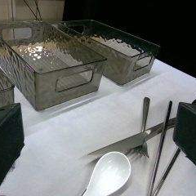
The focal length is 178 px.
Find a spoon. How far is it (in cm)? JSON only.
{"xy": [109, 173], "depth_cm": 23.8}
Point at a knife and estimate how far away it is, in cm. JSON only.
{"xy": [124, 143], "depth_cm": 28.3}
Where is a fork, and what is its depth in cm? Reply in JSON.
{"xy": [145, 113], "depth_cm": 35.1}
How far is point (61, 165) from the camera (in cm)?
23.7
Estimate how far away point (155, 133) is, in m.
0.315
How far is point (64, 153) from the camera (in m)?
0.252
